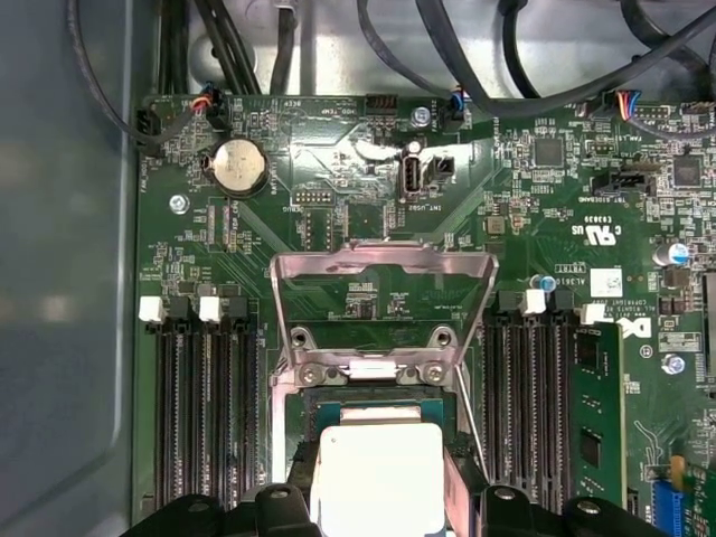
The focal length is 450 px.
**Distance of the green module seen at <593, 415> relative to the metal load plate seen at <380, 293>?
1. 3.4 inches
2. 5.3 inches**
1

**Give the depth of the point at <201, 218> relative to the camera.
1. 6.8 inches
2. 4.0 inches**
1

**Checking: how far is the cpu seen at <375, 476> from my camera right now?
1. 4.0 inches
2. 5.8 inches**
2

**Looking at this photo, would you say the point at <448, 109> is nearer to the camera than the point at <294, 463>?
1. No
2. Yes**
1

